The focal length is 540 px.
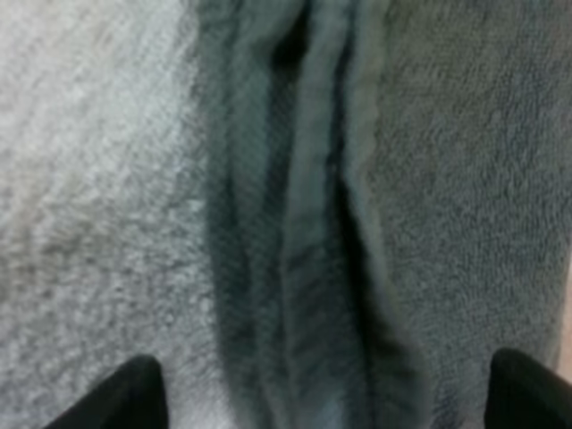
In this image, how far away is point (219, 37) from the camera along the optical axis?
0.375 ft

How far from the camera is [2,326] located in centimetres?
9.5

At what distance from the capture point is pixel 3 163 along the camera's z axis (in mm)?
90
